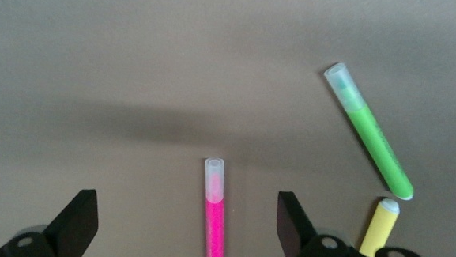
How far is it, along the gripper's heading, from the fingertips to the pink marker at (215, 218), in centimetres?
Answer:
9.8
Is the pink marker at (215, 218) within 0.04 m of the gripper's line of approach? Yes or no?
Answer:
no
